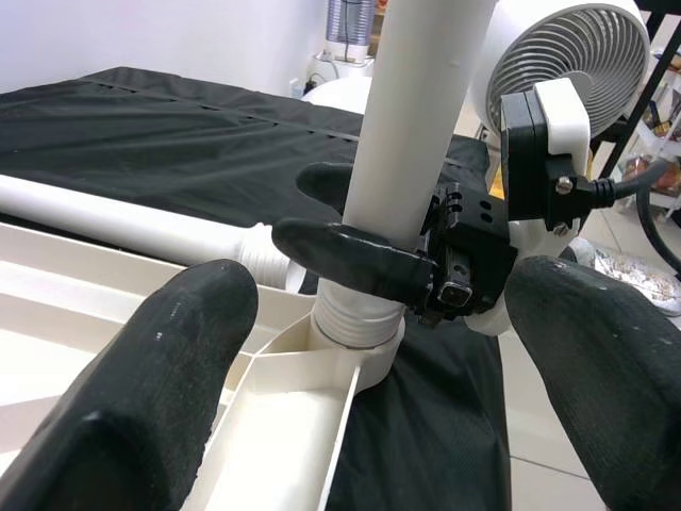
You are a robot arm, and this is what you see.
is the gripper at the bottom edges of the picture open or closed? it's open, with its two black fingers spread well apart.
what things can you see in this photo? there are white plastic tubes, a white ribbed plastic panel, a black cloth surface, a white fan and some black gripper parts.
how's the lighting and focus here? bright and mostly sharp, with some washed-out whites
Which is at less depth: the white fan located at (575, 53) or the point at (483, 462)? point at (483, 462)
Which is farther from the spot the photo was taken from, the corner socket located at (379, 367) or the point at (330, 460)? corner socket located at (379, 367)
